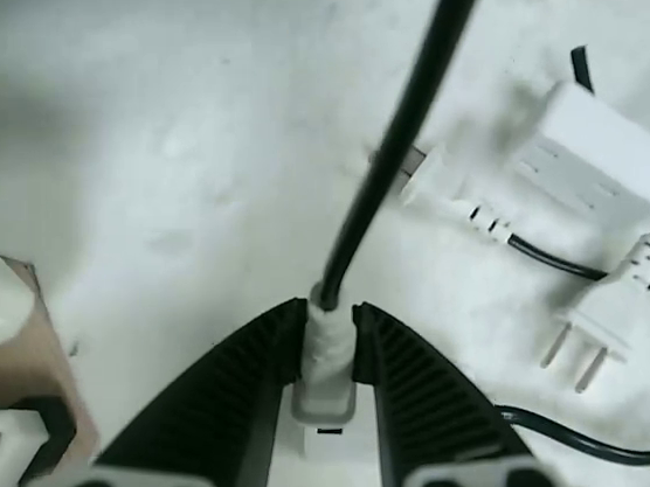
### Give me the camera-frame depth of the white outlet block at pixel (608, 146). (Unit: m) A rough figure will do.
approx. 0.16 meters

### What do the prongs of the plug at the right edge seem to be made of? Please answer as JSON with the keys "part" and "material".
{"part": "prongs", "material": "metal"}

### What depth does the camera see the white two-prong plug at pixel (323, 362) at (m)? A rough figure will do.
approx. 0.12 meters

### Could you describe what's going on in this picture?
A gripper is holding an electrical plug by its body, just above a slotted block on a pale surface. More plugs and another slotted block lie to the right, and part of a brownish object shows at the left edge.

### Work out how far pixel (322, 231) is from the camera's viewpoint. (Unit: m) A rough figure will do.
approx. 0.18 meters

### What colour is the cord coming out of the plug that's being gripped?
The cord is black.

